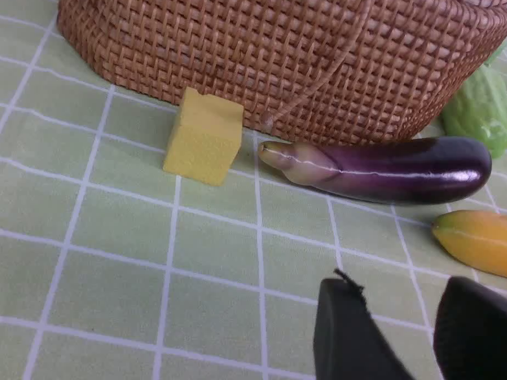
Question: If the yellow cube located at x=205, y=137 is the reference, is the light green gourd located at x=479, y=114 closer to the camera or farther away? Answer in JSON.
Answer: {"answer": "farther"}

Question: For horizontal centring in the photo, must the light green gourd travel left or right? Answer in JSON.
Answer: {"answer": "left"}

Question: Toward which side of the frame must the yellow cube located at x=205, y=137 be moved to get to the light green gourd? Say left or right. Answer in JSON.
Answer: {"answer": "right"}

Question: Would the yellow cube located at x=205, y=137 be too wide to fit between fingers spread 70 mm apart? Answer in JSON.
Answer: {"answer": false}

